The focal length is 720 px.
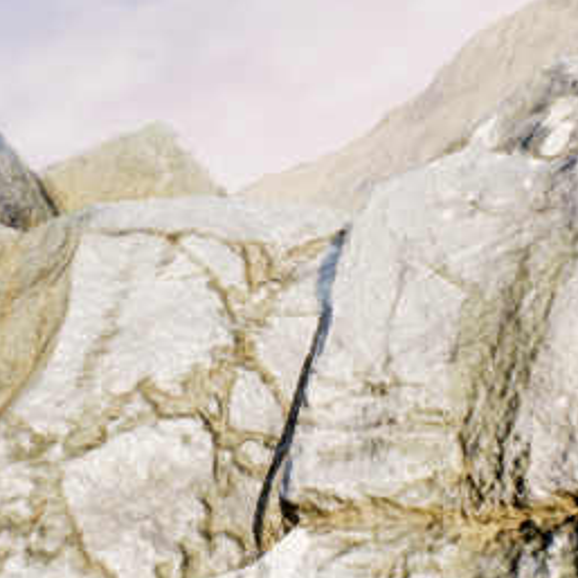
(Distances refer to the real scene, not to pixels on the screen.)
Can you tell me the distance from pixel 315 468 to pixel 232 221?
433 cm

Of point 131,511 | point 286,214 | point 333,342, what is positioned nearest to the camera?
point 333,342

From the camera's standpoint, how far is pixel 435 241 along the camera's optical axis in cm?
598

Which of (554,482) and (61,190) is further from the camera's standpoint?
(61,190)

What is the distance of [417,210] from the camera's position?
6.22m

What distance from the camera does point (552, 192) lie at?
5.69 meters

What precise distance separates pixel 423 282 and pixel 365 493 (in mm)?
1700

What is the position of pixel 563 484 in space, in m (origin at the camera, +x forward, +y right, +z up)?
(4.27, 1.50, -1.09)

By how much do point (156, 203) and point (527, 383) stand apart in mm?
5485

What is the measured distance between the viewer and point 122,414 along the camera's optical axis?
7.03 metres

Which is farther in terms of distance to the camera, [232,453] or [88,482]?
[232,453]

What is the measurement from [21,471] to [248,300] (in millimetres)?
3158

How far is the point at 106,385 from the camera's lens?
7.17m

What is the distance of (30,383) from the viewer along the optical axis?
716 cm

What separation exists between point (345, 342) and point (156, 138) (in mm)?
9872

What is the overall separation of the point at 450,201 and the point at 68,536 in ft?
14.3

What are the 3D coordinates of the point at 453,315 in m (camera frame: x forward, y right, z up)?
(5.56, 1.19, -0.19)

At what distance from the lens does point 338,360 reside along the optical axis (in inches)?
229

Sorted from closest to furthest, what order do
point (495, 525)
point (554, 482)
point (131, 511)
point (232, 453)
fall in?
point (554, 482) → point (495, 525) → point (131, 511) → point (232, 453)

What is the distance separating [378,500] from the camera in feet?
16.8

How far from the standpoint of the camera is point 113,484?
6643 millimetres

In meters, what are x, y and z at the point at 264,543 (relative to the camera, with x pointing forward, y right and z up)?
(6.59, -0.26, -2.28)

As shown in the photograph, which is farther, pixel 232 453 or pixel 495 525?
pixel 232 453
